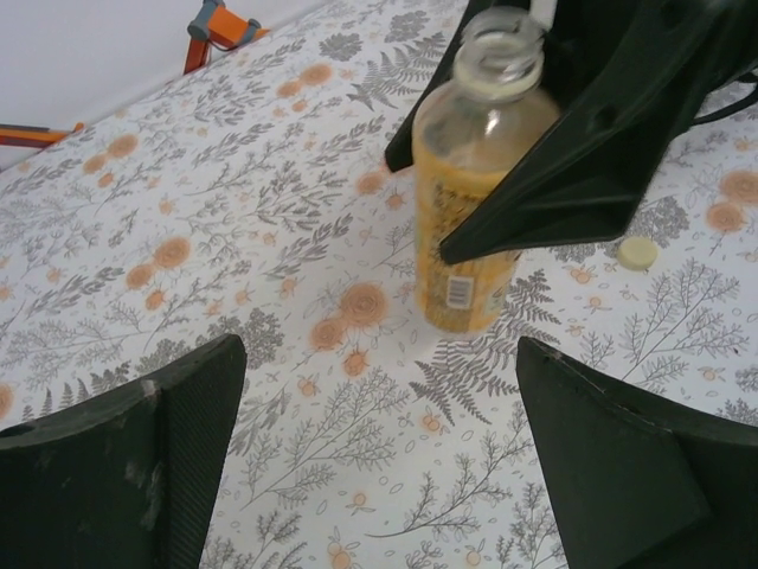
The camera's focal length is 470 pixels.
Question: Slicing the image top to bottom at a point between the tall amber-yellow bottle located at column 477, row 125 and the yellowish cap located at column 637, row 251, would the yellowish cap located at column 637, row 251 be in the left or right half?
Answer: right

Question: Would the yellowish cap located at column 637, row 251 get closer to the centre if the camera's view shifted right?
Answer: yes

